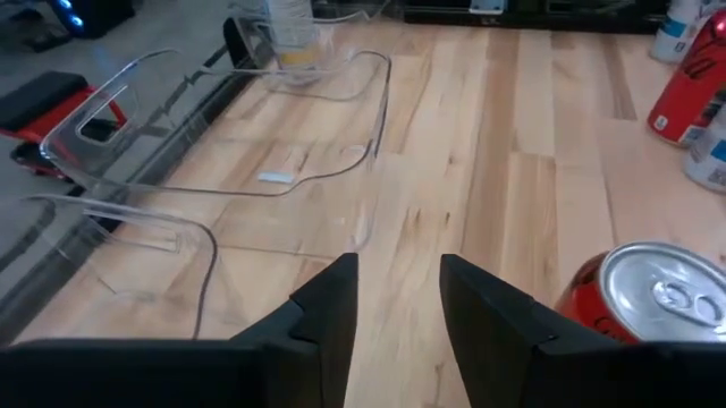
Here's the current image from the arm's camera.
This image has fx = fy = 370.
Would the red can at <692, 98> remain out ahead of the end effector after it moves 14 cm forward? Yes
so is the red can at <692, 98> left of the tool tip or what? No
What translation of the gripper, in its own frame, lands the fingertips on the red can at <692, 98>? 28.9 cm right, 3.6 cm up and 25.3 cm forward
